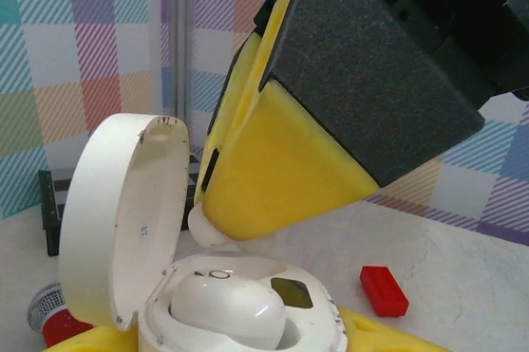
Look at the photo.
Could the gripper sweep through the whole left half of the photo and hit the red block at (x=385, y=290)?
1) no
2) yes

1)

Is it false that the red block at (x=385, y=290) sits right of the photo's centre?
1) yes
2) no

2)

